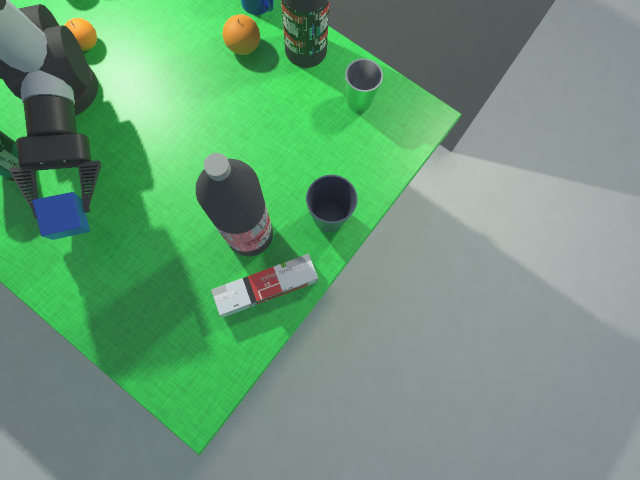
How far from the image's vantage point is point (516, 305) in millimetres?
1570

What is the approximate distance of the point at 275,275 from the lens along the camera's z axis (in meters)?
0.789

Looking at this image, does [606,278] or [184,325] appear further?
[606,278]

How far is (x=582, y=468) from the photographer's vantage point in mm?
1442

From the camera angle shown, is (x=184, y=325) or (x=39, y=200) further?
(x=184, y=325)

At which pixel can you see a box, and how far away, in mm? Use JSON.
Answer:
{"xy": [264, 285], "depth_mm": 784}

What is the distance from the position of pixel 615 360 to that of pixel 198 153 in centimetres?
150.9

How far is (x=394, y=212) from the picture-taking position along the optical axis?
1647 mm

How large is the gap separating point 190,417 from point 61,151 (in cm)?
49.0

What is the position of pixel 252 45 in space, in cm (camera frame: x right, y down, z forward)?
(-13.5, -38.8, 90.4)

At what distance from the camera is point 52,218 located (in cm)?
72.1

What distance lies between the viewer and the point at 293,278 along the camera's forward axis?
2.585 ft

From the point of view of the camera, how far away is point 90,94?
0.889 metres

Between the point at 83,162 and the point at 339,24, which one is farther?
the point at 339,24

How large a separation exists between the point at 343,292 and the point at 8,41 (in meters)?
1.154

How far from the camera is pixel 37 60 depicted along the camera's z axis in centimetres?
71.7

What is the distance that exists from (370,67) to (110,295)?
2.087 ft

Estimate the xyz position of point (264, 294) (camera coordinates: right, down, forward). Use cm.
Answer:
(-9.6, 9.4, 78.0)

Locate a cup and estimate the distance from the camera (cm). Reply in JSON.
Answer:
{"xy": [362, 79], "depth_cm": 89.0}
